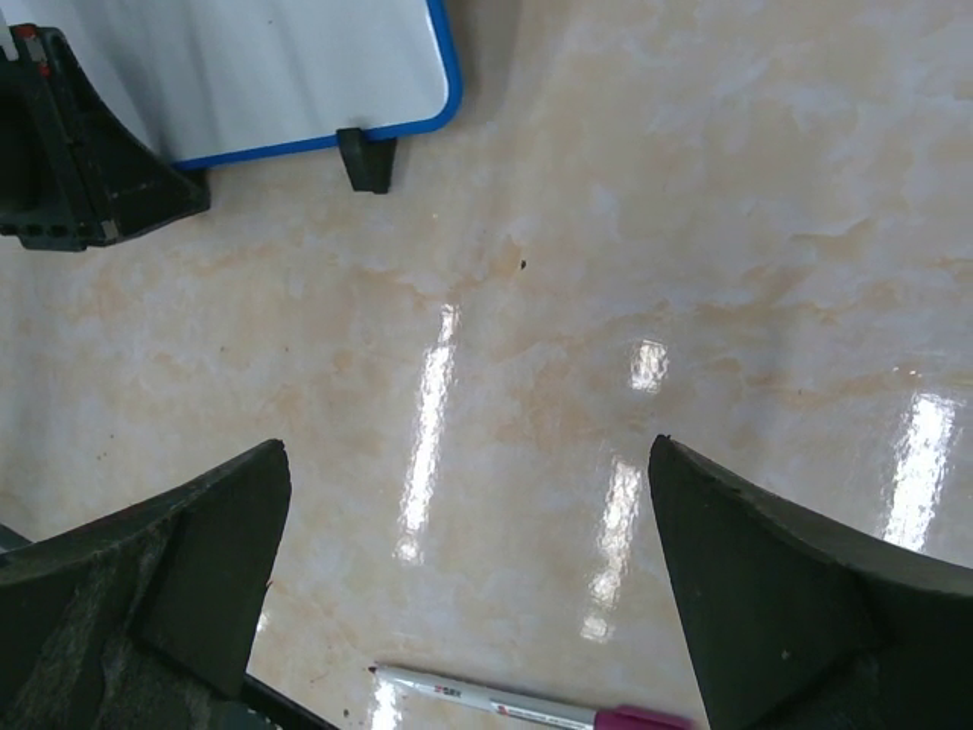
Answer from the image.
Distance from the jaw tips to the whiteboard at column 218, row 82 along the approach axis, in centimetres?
23cm
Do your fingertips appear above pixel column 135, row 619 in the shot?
yes
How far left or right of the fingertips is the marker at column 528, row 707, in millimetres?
24mm right
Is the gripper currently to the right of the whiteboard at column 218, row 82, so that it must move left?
yes
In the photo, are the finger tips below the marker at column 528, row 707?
no
